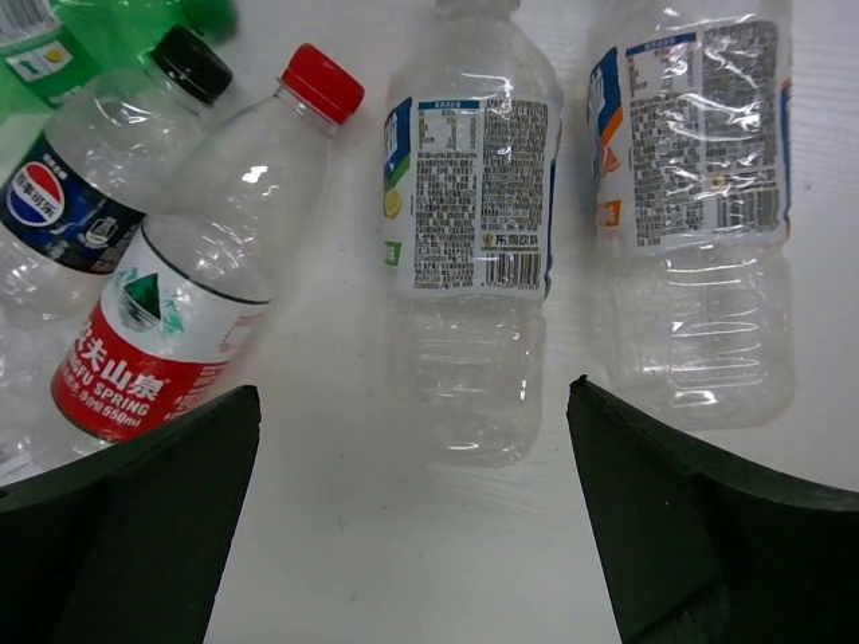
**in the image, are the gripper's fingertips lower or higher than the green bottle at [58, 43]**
lower

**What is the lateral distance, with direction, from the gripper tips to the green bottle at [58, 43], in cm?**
left 14.7 centimeters

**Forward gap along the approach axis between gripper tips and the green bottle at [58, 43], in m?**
approx. 0.146 meters

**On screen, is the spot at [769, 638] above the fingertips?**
no

